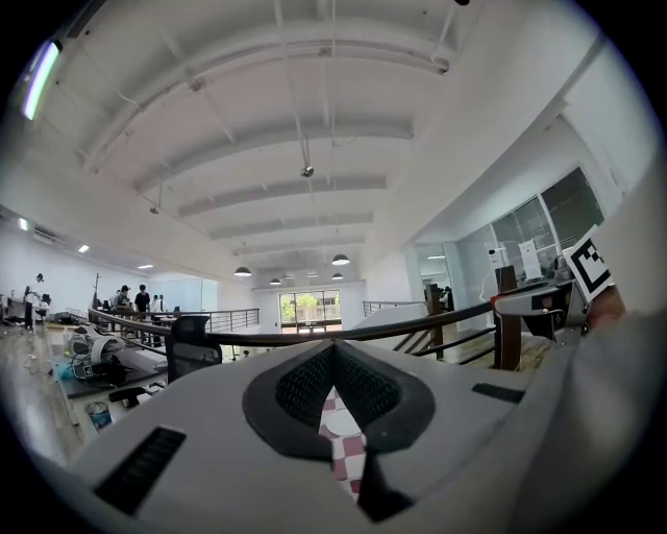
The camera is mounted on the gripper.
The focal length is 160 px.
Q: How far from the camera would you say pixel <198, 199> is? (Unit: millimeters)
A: 3254
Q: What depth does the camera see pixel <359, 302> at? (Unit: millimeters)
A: 7159
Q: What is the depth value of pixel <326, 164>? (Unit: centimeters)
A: 290.8
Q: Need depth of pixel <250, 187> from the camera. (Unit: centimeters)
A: 327.8
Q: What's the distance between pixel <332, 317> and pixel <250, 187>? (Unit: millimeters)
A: 5977
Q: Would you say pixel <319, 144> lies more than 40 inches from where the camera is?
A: Yes
